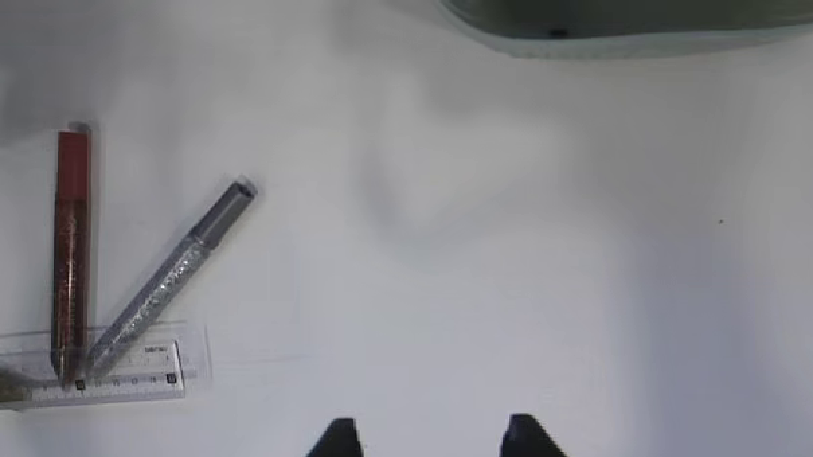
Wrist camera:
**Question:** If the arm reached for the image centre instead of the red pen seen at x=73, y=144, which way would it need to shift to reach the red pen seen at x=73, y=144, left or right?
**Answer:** Left

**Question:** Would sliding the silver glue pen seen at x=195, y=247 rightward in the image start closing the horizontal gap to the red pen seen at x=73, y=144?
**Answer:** No

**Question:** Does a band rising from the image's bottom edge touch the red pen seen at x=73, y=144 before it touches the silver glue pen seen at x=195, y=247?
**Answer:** No

